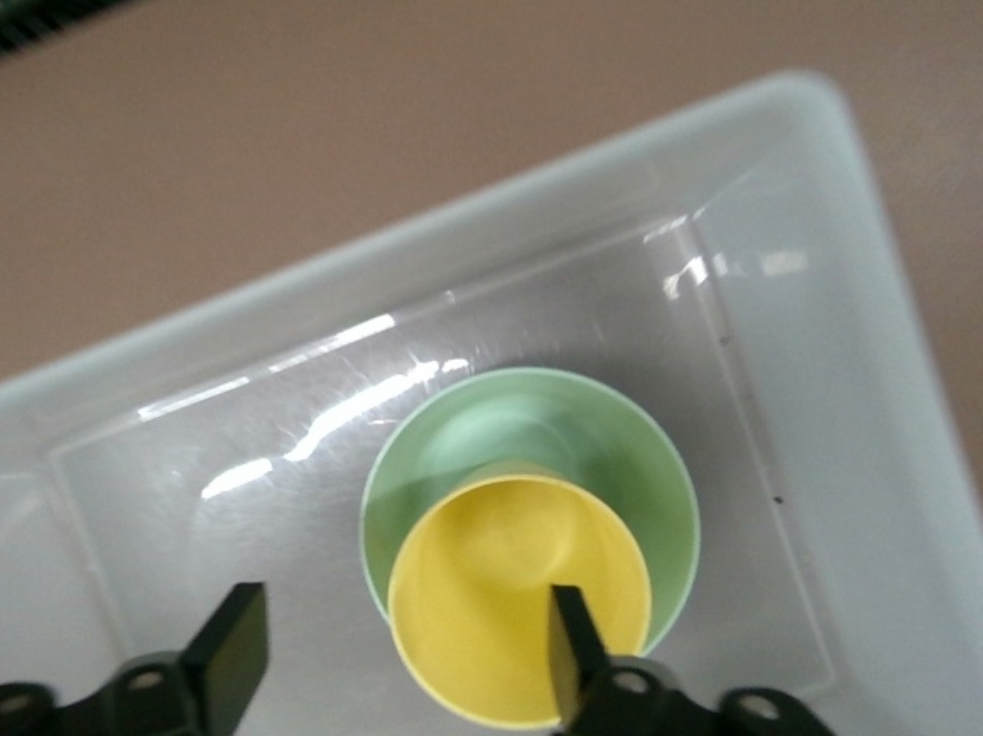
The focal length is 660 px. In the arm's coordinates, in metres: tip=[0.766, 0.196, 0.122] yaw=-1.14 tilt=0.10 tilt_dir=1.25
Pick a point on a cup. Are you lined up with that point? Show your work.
Cup: at (515, 530)
Spot straight below the gripper: (433, 561)
Offset right in the picture ≈ 0.030 m
Offset up in the picture ≈ 0.001 m
Picture right, in the arm's axes = (cos(yaw), sin(yaw)) = (cos(-1.14), sin(-1.14)) = (0.418, -0.909)
Picture up, in the arm's axes = (-sin(yaw), cos(yaw)) = (0.909, 0.418)
Move = offset right × picture right + offset up × picture up = 0.030 × (0.418, -0.909) + 0.001 × (0.909, 0.418) = (0.013, -0.027) m
Goal = tip + move = (0.766, 0.196) + (0.013, -0.027) = (0.779, 0.169) m
Distance to move = √(0.013² + (-0.027)²) = 0.030 m
Lined up (within 0.02 m)? 0.030 ≥ 0.02, so no
